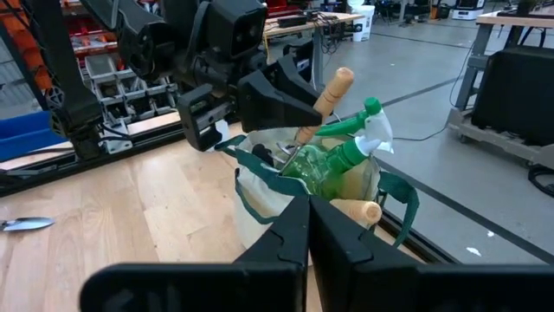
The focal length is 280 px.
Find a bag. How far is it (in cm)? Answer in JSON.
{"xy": [266, 190], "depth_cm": 32.9}
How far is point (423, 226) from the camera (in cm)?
149.9
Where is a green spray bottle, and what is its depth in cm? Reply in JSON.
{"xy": [320, 165], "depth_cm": 31.7}
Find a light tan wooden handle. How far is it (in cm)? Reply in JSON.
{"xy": [338, 87], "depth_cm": 22.5}
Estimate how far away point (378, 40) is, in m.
5.086
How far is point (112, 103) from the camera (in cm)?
200.1
